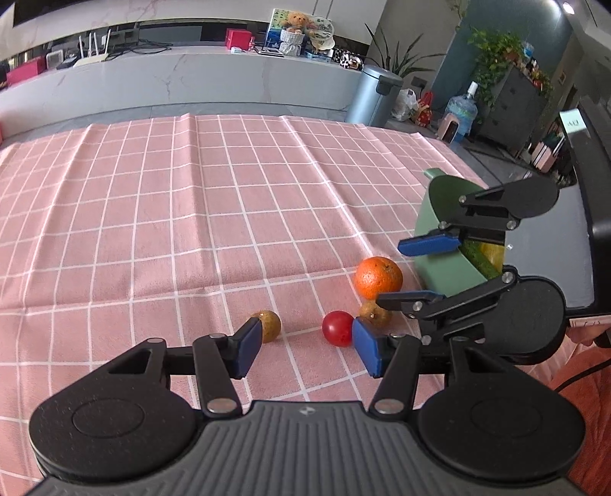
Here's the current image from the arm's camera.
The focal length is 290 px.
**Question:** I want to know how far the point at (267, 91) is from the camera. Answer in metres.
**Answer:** 1.456 metres

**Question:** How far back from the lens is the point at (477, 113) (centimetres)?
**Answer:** 191.1 centimetres

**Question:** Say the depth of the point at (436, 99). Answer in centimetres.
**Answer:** 211.5 centimetres

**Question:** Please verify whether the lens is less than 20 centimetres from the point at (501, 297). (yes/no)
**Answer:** yes

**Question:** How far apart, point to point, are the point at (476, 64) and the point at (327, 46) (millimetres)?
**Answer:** 1570 millimetres

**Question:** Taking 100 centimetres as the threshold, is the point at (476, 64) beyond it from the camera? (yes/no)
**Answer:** yes

